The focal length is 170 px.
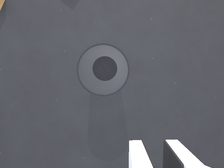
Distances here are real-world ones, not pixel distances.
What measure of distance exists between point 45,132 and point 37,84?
0.12 metres

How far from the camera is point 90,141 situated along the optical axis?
1.415 ft

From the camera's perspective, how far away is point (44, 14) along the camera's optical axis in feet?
1.29

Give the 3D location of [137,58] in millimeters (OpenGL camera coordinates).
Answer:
(60, 60, -409)

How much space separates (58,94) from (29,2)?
216 mm

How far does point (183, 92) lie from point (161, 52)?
0.367ft

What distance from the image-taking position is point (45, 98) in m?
0.42

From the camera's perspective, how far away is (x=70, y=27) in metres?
0.40

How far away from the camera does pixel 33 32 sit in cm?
39.9

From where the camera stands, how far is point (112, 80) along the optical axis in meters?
0.39

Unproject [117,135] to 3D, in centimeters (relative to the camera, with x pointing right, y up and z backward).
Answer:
(1.4, -13.0, -43.0)

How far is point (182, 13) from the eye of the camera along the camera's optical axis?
39.9 centimetres

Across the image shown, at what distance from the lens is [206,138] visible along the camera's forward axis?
1.426ft

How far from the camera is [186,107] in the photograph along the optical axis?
42.5 cm

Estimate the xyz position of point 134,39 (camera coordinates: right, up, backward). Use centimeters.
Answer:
(5.3, 10.3, -40.4)

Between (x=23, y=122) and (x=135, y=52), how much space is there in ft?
1.05

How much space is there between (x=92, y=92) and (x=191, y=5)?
11.99 inches
